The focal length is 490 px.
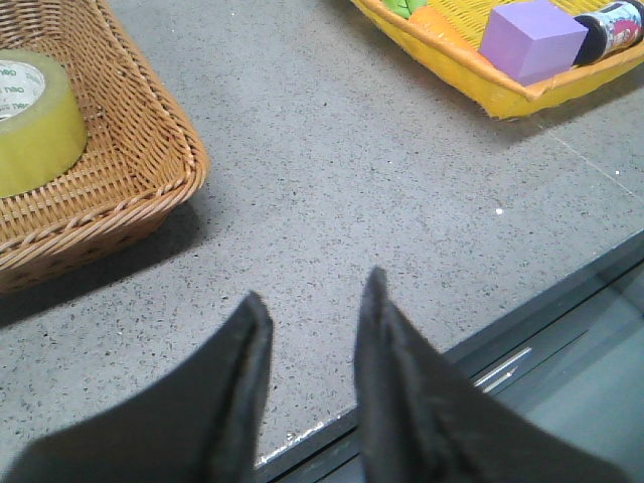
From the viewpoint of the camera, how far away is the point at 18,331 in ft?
0.962

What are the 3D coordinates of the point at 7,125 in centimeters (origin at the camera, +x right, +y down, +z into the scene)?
(-19.9, -5.9, 31.3)

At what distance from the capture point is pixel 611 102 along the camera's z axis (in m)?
0.472

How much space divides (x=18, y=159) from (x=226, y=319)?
0.572 ft

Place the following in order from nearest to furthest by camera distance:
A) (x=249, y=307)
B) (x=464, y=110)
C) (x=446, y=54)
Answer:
(x=249, y=307) → (x=446, y=54) → (x=464, y=110)

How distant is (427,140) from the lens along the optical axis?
424 millimetres

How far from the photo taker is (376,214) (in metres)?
0.366

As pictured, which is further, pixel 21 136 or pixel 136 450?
pixel 21 136

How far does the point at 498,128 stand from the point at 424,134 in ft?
0.225

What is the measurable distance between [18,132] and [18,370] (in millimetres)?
146

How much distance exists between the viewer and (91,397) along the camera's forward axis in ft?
0.885

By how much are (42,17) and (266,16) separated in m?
0.222

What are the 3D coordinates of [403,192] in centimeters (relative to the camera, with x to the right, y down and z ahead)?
(6.2, -2.1, 38.3)

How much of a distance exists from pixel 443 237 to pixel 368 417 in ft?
0.860

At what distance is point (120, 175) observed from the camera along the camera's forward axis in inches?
14.20

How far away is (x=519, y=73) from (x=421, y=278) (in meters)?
0.217

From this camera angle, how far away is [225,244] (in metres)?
0.343

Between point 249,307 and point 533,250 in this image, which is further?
point 533,250

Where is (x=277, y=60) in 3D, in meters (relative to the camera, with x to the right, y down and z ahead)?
(-0.046, -0.159, 0.498)

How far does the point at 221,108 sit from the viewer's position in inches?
17.46

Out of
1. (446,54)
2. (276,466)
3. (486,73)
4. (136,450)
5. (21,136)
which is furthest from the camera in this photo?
(446,54)

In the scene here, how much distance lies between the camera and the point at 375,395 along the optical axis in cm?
10.0
